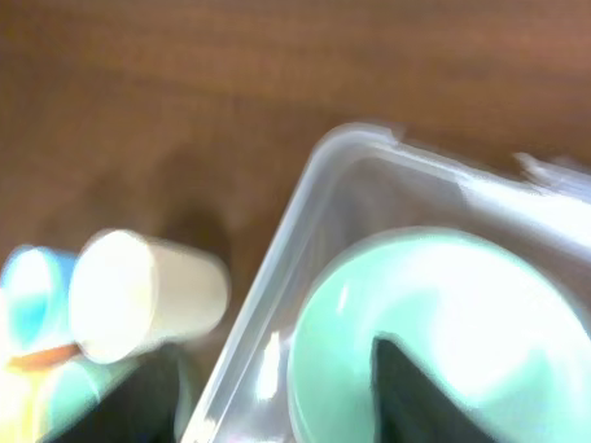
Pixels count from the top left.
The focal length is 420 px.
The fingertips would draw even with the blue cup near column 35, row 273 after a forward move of 21 cm.
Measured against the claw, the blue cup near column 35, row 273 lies left.
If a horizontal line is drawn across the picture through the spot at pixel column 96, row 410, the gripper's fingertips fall above it.
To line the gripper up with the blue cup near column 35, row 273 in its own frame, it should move 19 cm to the left and 11 cm down.
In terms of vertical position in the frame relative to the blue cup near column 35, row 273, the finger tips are further down.
